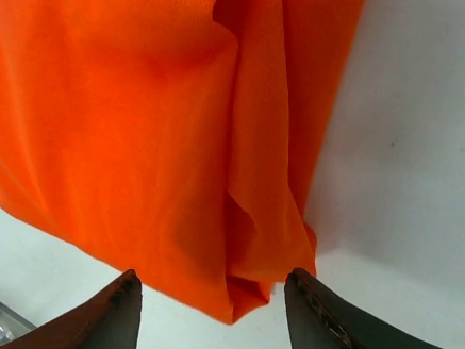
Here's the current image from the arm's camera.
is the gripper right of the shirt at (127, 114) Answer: yes
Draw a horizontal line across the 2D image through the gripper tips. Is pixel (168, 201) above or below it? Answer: above
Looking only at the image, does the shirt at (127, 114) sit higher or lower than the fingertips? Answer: higher
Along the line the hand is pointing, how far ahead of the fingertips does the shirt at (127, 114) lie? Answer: 5.5 cm
